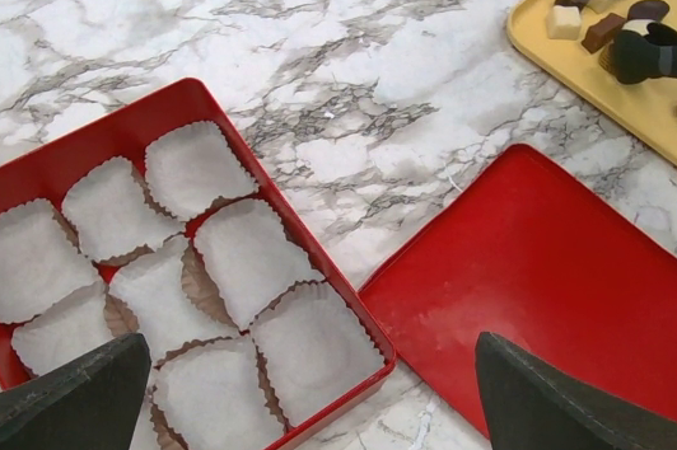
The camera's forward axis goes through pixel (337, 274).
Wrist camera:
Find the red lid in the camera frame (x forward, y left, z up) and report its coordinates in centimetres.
(40.8, -14.2, 0.5)
